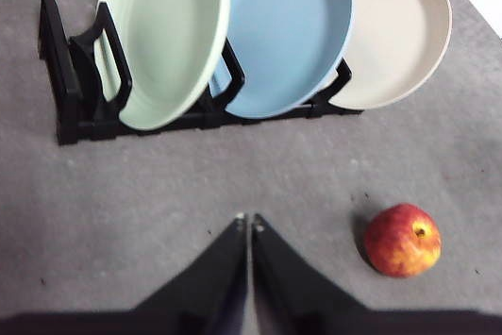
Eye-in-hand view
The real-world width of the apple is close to 8.0 cm.
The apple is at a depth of 43.6 cm.
